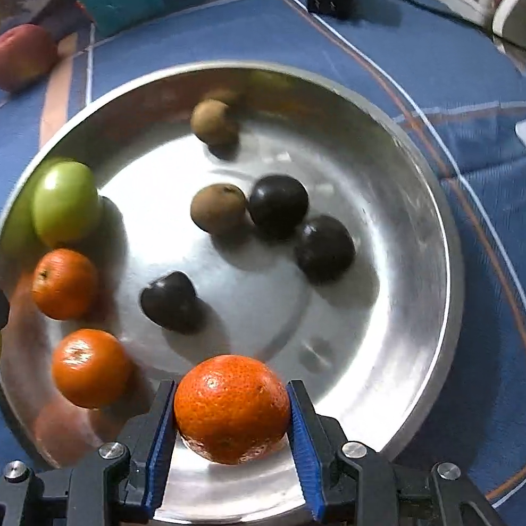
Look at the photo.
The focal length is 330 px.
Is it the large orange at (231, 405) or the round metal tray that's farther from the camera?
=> The round metal tray.
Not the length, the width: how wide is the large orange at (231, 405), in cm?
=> 4 cm.
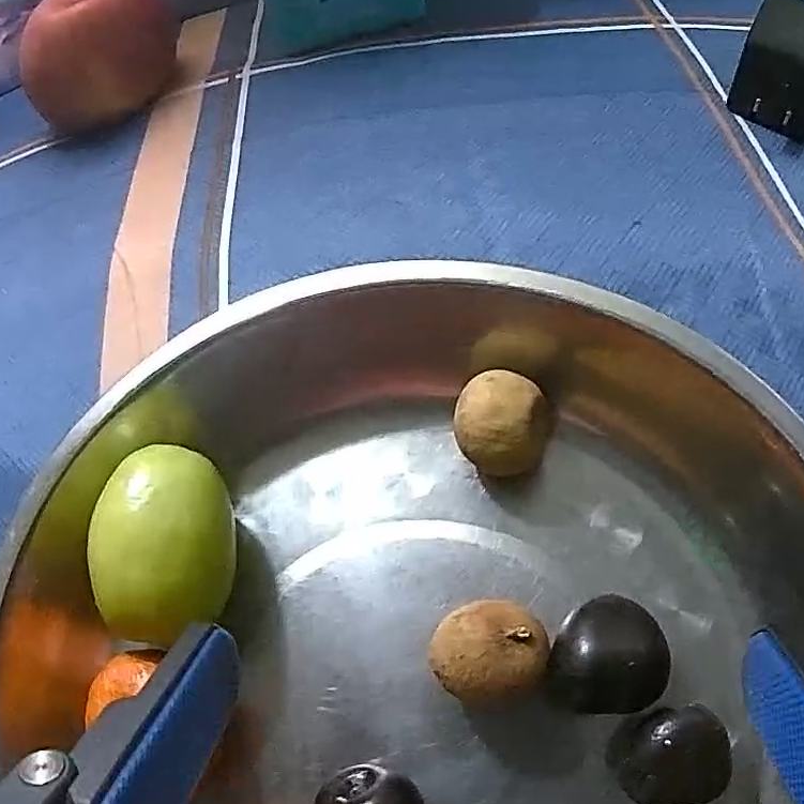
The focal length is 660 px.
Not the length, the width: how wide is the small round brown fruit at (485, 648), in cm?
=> 3 cm.
